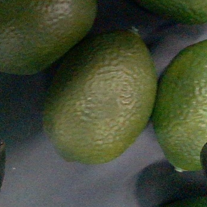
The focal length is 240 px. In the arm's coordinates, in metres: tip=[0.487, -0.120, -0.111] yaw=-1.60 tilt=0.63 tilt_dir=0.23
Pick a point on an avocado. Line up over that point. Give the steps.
Avocado: at (101, 96)
Spot straight below the gripper: (108, 141)
Offset right in the picture ≈ -0.004 m
Offset up in the picture ≈ 0.026 m
Picture right, in the arm's axes = (cos(yaw), sin(yaw)) = (cos(-1.60), sin(-1.60)) = (-0.029, -1.000)
Picture up, in the arm's axes = (-sin(yaw), cos(yaw)) = (1.000, -0.029)
Move = offset right · picture right + offset up · picture up = -0.004 · (-0.029, -1.000) + 0.026 · (1.000, -0.029) = (0.026, 0.003) m
New position = tip + move = (0.487, -0.120) + (0.026, 0.003) = (0.513, -0.117) m
Length of the move = √(0.026² + 0.003²) = 0.026 m
Lined up before the move (within 0.02 m)? 0.026 ≥ 0.02, so no
